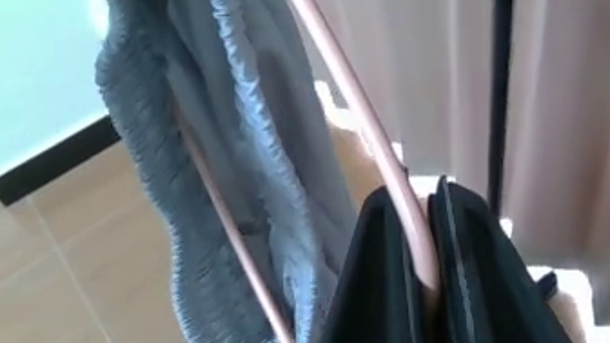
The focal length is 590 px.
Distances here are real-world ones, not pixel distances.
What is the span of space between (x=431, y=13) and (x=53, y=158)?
4.092ft

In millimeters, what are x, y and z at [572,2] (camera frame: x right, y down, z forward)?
(326, -207, 693)

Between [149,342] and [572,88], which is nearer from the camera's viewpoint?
[572,88]

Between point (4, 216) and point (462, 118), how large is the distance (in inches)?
51.41

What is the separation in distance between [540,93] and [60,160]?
55.39 inches

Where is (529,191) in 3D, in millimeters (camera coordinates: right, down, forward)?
(408, 35, 1022)

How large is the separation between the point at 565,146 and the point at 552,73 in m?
0.14

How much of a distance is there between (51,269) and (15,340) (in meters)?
0.19

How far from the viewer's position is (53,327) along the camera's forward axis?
1.39 metres

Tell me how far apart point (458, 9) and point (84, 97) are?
1281 mm

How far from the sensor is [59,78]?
1718 millimetres

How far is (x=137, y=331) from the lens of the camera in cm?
132.1

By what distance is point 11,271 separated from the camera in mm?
1543

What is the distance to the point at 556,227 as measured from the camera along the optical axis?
40.34 inches

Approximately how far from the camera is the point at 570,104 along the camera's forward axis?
80.4 centimetres

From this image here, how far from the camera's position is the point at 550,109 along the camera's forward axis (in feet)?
2.77

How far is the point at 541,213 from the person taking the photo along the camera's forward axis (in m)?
1.03

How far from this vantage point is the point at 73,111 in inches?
70.27

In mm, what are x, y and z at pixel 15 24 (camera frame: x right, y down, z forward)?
(-721, -365, 1594)
